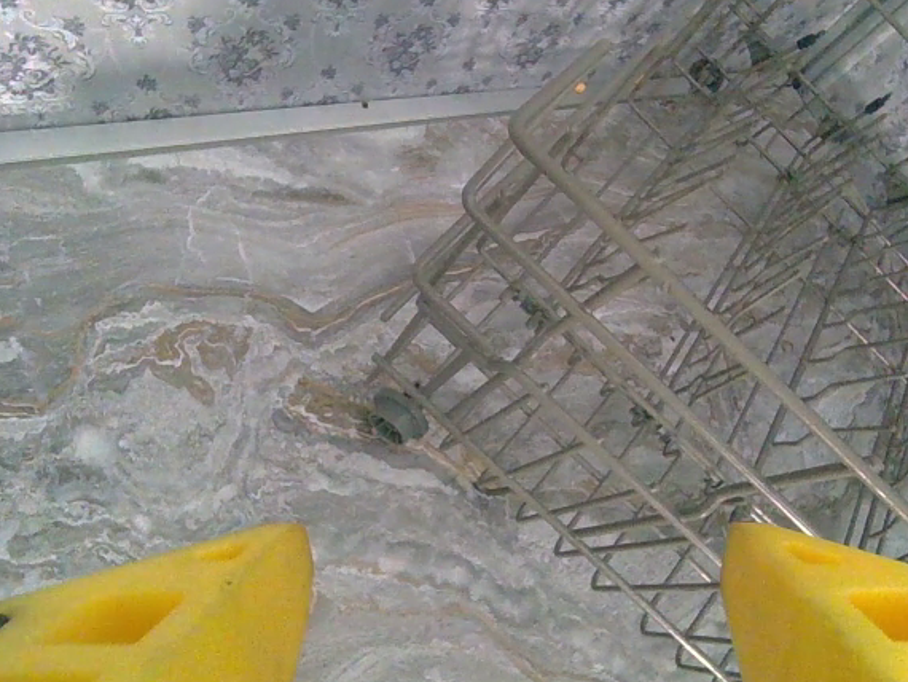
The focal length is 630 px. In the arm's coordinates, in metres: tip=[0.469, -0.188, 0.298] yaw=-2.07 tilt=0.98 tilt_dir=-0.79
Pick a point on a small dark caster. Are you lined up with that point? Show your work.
Small dark caster: at (397, 415)
Where the gripper would land, going straight down: (308, 615)
Gap right in the picture ≈ 0.030 m
Gap up in the picture ≈ 0.102 m
Picture right, in the arm's axes = (cos(yaw), sin(yaw)) = (cos(-2.07), sin(-2.07)) = (-0.479, -0.878)
Picture up, in the arm's axes = (-sin(yaw), cos(yaw)) = (0.878, -0.479)
Move = gap right · picture right + gap up · picture up = 0.030 · (-0.479, -0.878) + 0.102 · (0.878, -0.479) = (0.075, -0.075) m
New position = tip + move = (0.469, -0.188) + (0.075, -0.075) = (0.544, -0.263) m
Length of the move = √(0.075² + (-0.075)²) = 0.106 m
Lined up (within 0.02 m)? 0.106 ≥ 0.02, so no
